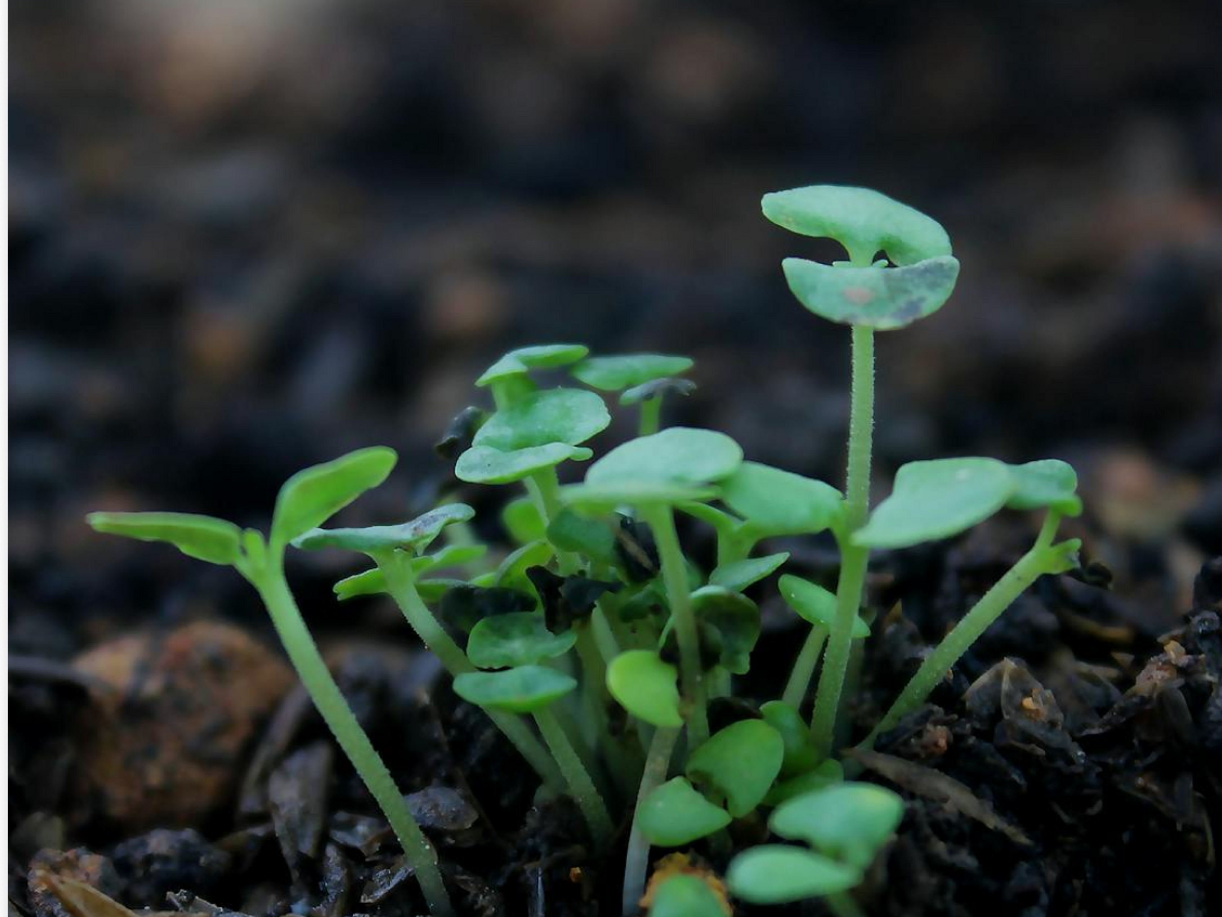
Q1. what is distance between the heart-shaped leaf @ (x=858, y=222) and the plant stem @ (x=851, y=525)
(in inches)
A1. 0.4 in

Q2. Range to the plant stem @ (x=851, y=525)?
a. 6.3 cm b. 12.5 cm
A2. a.

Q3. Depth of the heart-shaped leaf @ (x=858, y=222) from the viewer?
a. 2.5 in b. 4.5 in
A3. a.

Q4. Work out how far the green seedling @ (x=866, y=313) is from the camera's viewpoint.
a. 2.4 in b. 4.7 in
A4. a.

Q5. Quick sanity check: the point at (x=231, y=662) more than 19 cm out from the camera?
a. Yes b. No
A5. b.

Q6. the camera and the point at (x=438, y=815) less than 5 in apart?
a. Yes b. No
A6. a.

